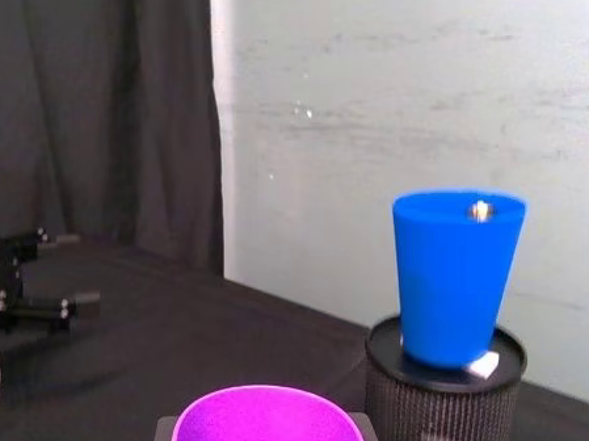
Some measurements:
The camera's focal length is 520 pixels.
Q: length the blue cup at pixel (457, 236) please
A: 9.6 cm
